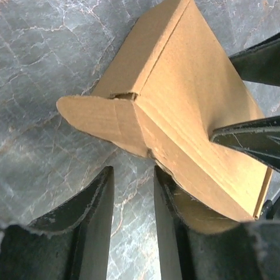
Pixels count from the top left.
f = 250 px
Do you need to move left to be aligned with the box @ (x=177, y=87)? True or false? false
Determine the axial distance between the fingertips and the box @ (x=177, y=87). approx. 0.044 m
